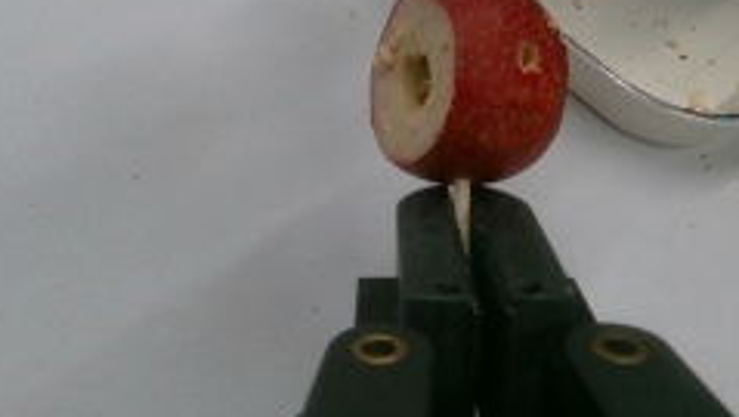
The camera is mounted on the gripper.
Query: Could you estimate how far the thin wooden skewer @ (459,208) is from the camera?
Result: 9.1 cm
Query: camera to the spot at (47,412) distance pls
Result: 12.0 cm
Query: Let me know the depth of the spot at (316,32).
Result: 18.3 cm
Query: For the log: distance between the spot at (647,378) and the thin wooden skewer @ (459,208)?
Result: 3.6 cm
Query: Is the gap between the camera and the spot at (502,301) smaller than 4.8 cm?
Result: no
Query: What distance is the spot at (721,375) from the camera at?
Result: 13.9 cm
